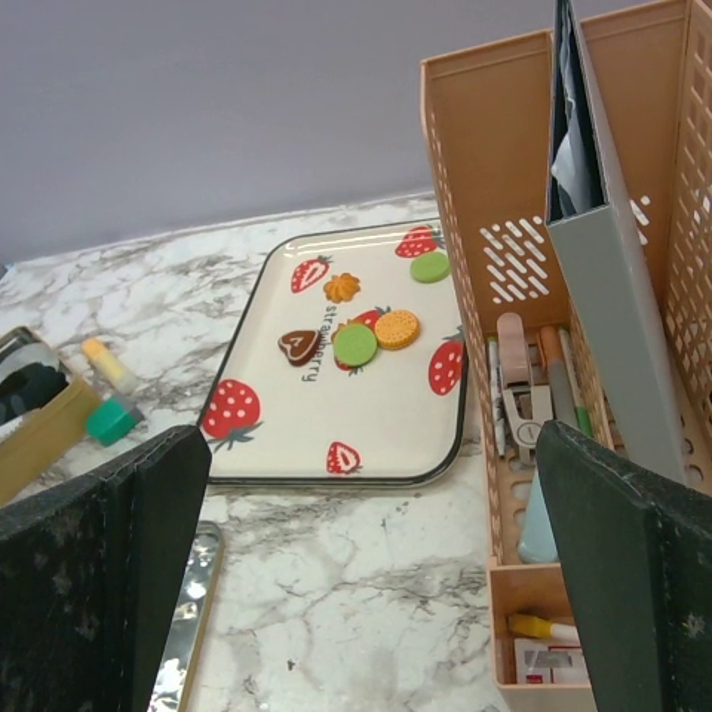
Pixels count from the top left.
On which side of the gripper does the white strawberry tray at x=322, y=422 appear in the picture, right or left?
left
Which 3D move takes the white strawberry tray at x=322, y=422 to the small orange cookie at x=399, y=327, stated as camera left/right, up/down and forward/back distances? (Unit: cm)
right: 7.4, up: 9.2 and forward: 4.2
